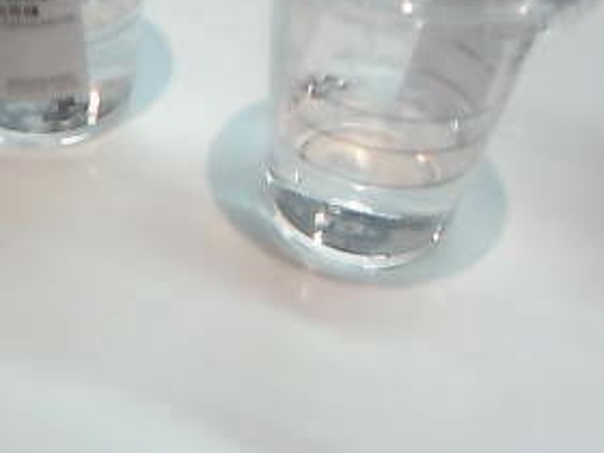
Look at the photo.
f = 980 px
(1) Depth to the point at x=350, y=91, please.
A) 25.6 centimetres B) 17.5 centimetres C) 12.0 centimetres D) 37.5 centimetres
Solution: A
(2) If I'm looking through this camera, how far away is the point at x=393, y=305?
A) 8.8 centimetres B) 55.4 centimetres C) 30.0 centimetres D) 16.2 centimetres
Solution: C
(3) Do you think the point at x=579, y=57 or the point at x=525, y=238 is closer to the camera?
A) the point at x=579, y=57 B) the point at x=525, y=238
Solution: B
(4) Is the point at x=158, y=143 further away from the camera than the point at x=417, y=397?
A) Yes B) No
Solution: A
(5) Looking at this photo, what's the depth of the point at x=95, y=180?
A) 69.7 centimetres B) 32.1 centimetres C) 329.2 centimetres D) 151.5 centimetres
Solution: B
